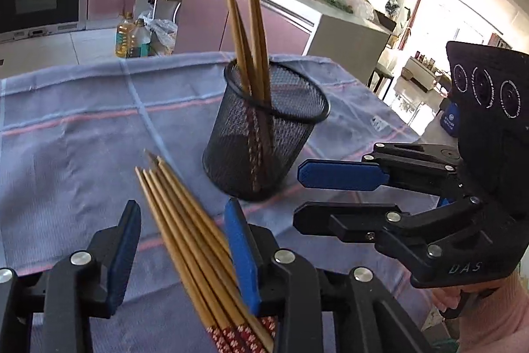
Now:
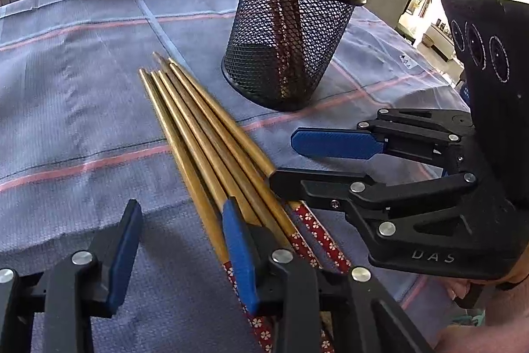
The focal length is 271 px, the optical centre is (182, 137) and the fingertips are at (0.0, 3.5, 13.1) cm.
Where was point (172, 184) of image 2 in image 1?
[165, 269]
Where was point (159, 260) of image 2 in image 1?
[157, 327]
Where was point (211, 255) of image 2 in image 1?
[197, 323]
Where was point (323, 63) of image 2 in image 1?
[291, 159]
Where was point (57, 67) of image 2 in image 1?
[62, 161]
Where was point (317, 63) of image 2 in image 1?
[285, 160]
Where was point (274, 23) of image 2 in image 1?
[250, 132]
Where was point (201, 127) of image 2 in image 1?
[185, 222]
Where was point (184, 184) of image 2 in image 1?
[174, 270]
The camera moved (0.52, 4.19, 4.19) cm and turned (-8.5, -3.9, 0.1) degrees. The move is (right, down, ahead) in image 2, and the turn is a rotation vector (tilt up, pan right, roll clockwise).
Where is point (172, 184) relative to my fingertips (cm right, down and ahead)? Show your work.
In image 1: (165, 269)
Lens distortion: too large to triangulate
Estimated depth ≈ 14.2 cm
Right of the camera = (x - centre x) · depth / focal length = (172 - 182) · 14.2 / 271 = -0.5 cm
Down from the camera = (y - centre y) · depth / focal length = (184 - 137) · 14.2 / 271 = 2.5 cm
Offset = (right, down, depth) - fingertips = (-0.5, 2.5, 14.2) - (0.0, 3.5, 13.1) = (-0.5, -1.0, 1.1) cm
Between the fingers? maybe
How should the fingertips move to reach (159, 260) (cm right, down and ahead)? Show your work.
In image 1: (157, 327)
Lens distortion: too large to triangulate
Estimated depth ≈ 11.4 cm
Right of the camera ≈ -1.1 cm
Down from the camera ≈ 5.6 cm
Offset = (right, down, depth) - fingertips = (-1.1, 5.6, 11.4) - (0.0, 3.5, 13.1) = (-1.1, 2.1, -1.7) cm
Between the fingers? maybe
